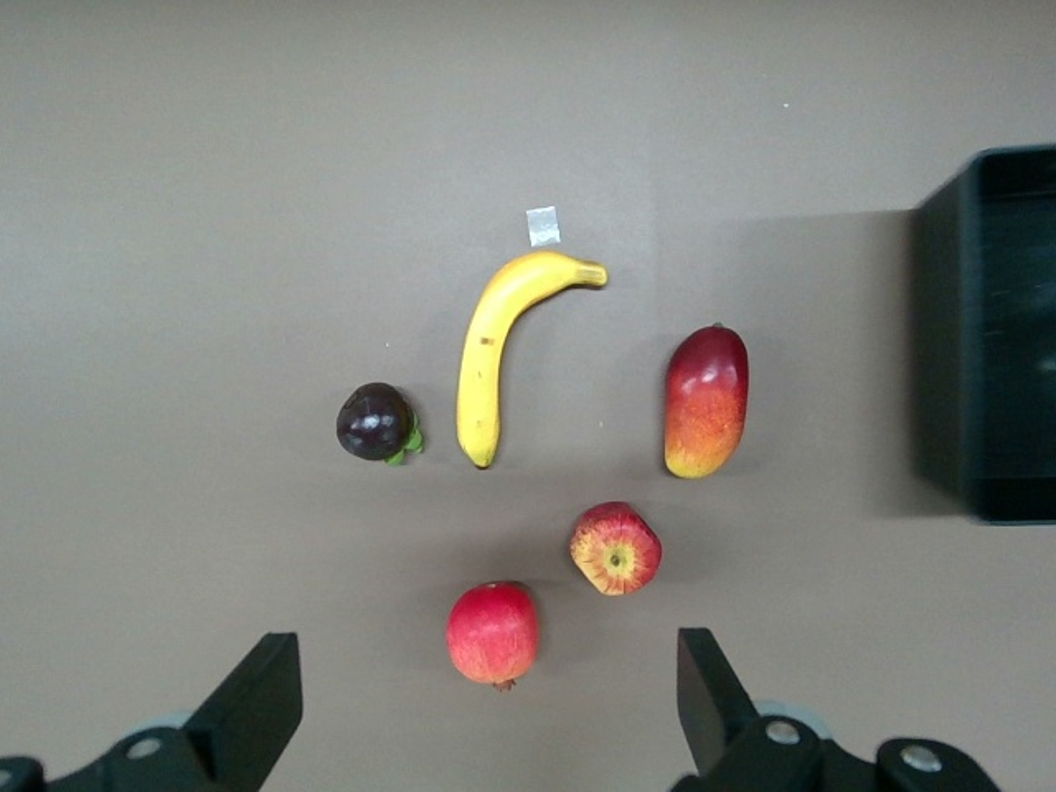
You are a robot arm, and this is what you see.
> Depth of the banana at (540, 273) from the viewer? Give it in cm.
The depth is 49.3 cm.
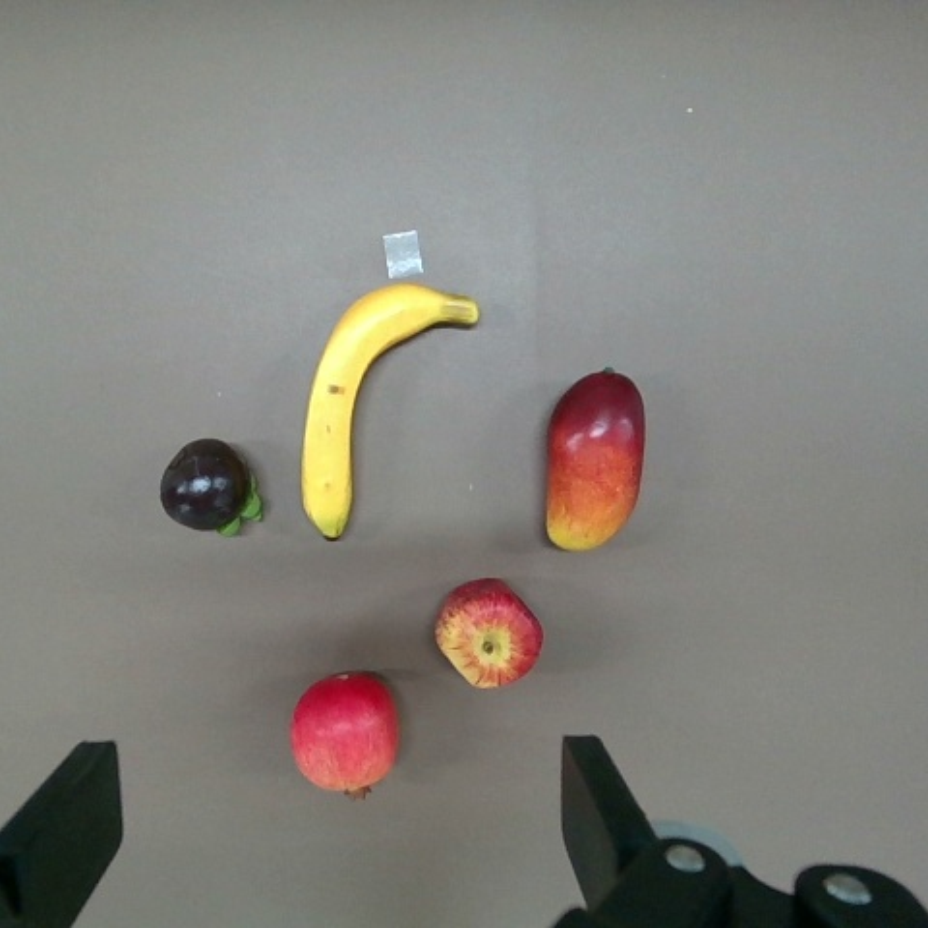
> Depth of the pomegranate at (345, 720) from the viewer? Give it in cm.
The depth is 50.0 cm.
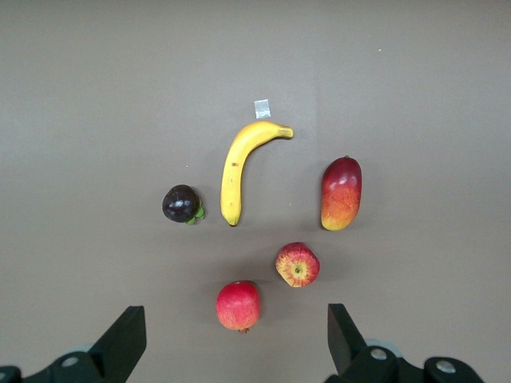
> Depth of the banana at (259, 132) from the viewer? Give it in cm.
The depth is 49.3 cm.
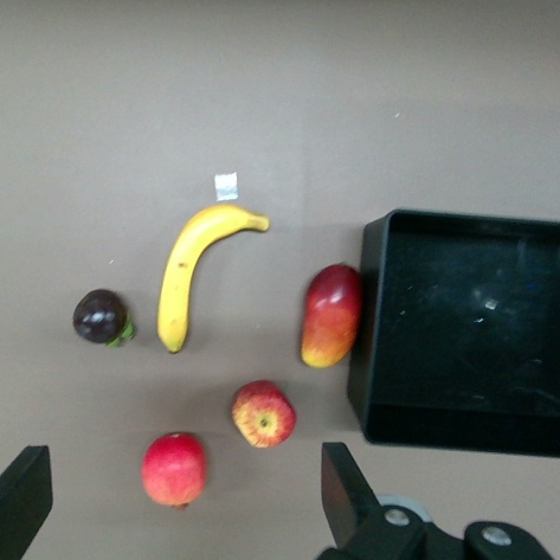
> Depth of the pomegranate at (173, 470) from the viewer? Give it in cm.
The depth is 50.6 cm.
